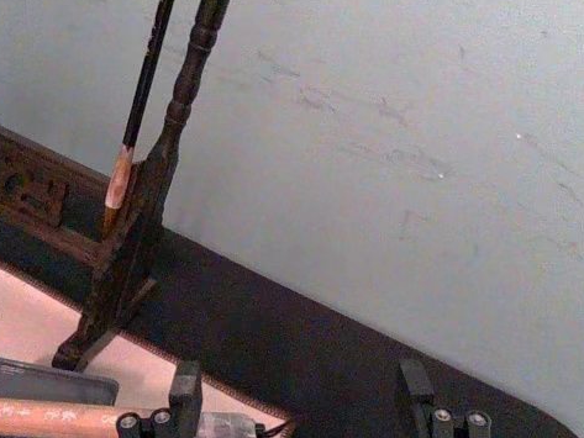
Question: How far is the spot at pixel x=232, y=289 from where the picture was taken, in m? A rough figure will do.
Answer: around 0.42 metres

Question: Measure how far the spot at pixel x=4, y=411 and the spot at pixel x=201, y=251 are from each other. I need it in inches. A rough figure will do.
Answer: around 11 inches

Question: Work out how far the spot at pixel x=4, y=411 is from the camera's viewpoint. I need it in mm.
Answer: around 181 millimetres

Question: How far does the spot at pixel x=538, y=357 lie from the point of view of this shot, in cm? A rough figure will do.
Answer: around 43 centimetres

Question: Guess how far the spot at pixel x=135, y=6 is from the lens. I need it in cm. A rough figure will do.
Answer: around 41 centimetres

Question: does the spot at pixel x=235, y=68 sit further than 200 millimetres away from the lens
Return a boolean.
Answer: true

